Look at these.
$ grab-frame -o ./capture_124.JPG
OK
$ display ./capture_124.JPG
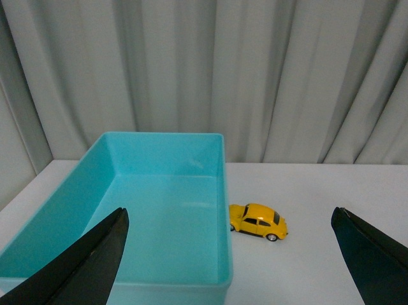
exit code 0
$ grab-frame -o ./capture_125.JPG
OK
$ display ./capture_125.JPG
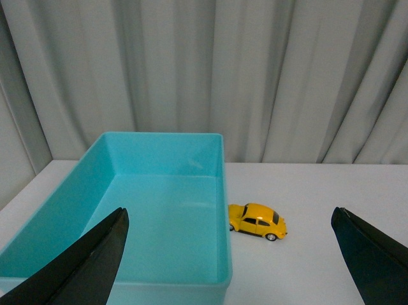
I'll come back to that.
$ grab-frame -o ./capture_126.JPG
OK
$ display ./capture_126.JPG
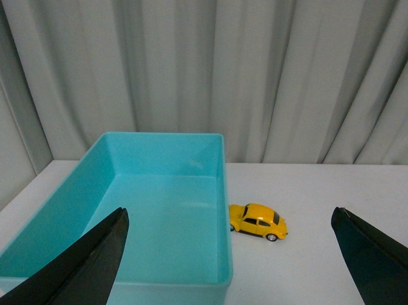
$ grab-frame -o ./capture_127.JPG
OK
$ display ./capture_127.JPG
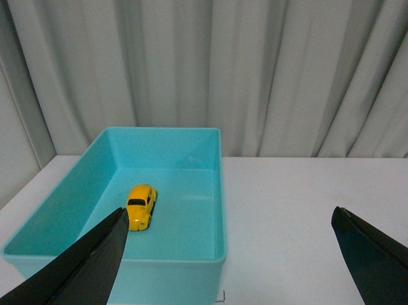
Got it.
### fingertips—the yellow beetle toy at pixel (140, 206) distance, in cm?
32.5

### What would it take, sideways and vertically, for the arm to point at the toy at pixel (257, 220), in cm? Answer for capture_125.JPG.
7.5 to the right and 21.8 down

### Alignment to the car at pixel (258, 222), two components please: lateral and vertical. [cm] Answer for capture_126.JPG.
7.6 to the right and 21.9 down

